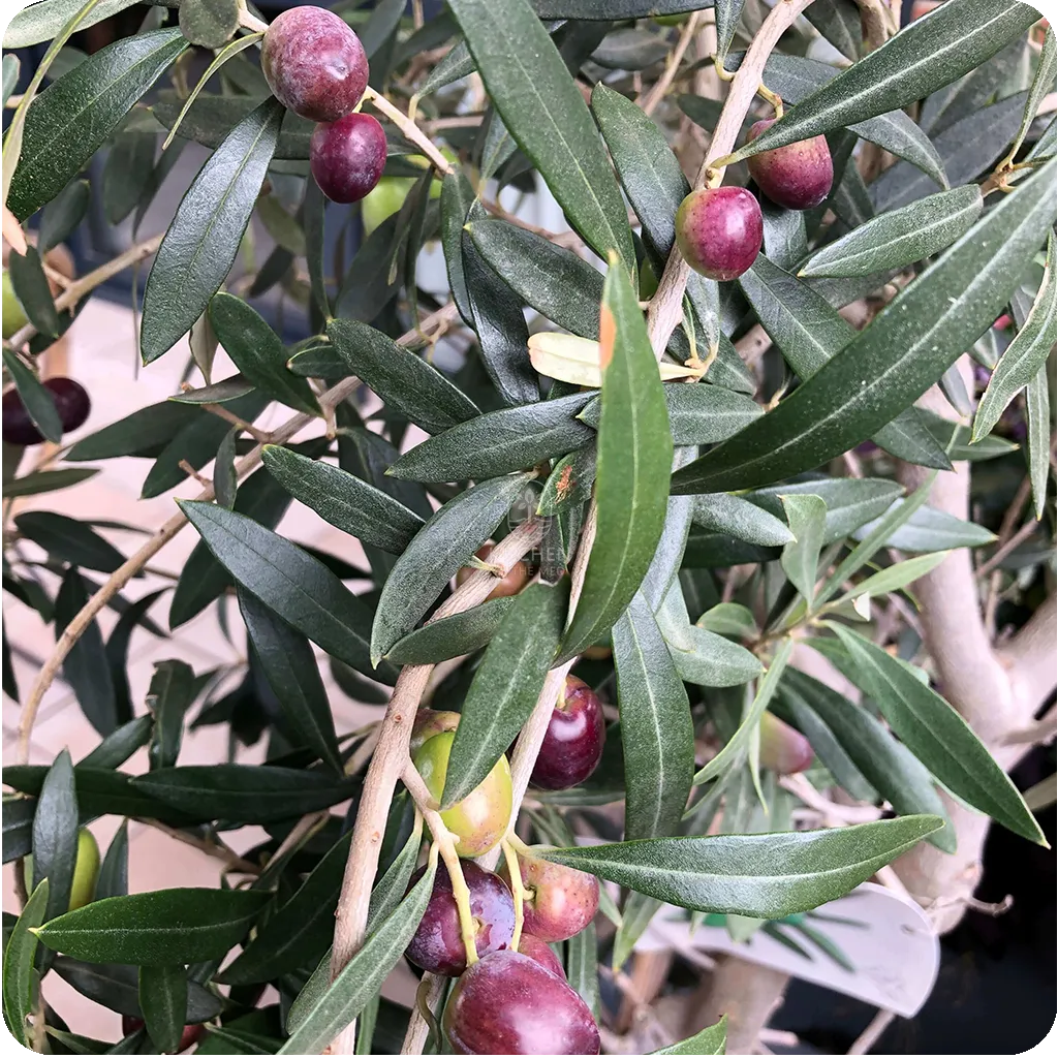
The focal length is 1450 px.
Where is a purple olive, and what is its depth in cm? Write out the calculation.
Position in the image: (571, 739)
Opposite edges: (556, 789), (587, 685)
Apparent size = √((587 - 556)² + (789 - 685)²) = 109 px
Actual size ≈ 1.9 cm
Depth = focal length × actual size / apparent size = 1450 × 1.9 / 109 = 25.3 cm
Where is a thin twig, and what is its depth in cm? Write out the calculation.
Position in the image: (165, 537)
Opposite edges: (17, 753), (453, 309)
Apparent size = √((453 - 17)² + (753 - 309)²) = 622 px
Actual size ≈ 13.2 cm
Depth = focal length × actual size / apparent size = 1450 × 13.2 / 622 = 30.8 cm
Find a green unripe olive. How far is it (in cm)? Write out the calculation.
Position in the image: (473, 807)
Opposite edges: (429, 739), (497, 842)
Apparent size = √((497 - 429)² + (842 - 739)²) = 123 px
Actual size ≈ 1.9 cm
Depth = focal length × actual size / apparent size = 1450 × 1.9 / 123 = 22.4 cm
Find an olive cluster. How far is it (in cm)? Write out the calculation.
Position in the image: (327, 97)
Opposite edges: (293, 8), (363, 196)
Apparent size = √((363 - 293)² + (196 - 8)²) = 201 px
Actual size ≈ 3.1 cm
Depth = focal length × actual size / apparent size = 1450 × 3.1 / 201 = 22.4 cm
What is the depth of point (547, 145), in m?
0.202
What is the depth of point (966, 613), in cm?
38.4
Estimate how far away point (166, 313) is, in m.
0.232
